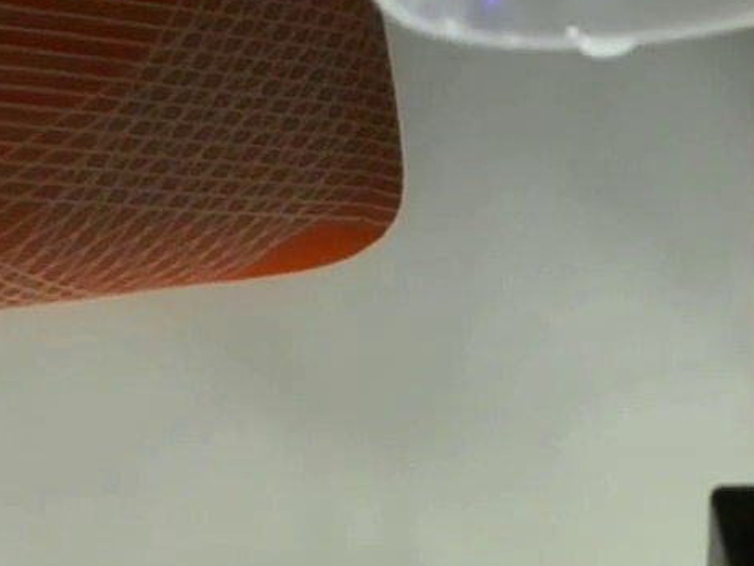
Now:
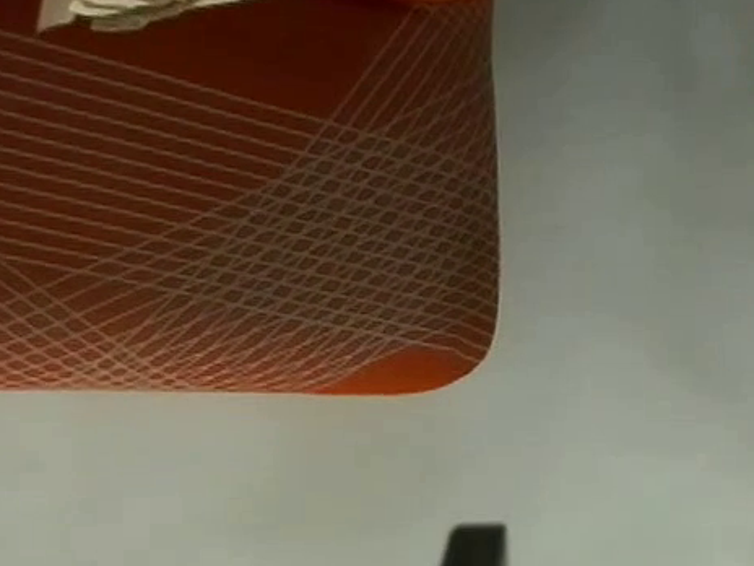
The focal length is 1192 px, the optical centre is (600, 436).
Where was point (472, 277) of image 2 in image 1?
[369, 140]
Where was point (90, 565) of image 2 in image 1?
[21, 484]
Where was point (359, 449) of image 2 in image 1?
[278, 328]
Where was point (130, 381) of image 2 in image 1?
[25, 299]
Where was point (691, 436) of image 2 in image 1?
[616, 268]
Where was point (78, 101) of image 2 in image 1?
out of view
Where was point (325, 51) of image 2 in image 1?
out of view
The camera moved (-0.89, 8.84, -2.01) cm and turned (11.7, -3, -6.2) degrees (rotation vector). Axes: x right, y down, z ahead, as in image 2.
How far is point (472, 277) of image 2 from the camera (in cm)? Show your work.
In image 1: (369, 140)
Lens distortion: small
Corrected for the turn = (369, 140) rotated by (-11.7, 3, 6.2) degrees = (458, 371)
Disparity in y = 371 - 277 = 94 px
Pixels from centre = 371 - 436 = -65 px
Depth = (focal length * move down - pixels from centre * move ahead) / disparity = (1192 * 8.84 - (-65) * (-2.01)) / 94 = (10537.28 - 130.65) / 94 = 10406.63 / 94 = 110.7 cm
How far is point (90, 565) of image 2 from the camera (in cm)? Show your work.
In image 1: (21, 484)
Lens distortion: small
Corrected for the turn = (21, 484) rotated by (-11.7, 3, 6.2) degrees = (69, 668)
Disparity in y = 668 - 565 = 103 px
Pixels from centre = 668 - 436 = 232 px
Depth = (focal length * move down - pixels from centre * move ahead) / disparity = (1192 * 8.84 - 232 * (-2.01)) / 103 = (10537.28 - (-466.32)) / 103 = 11003.6 / 103 = 106.8 cm
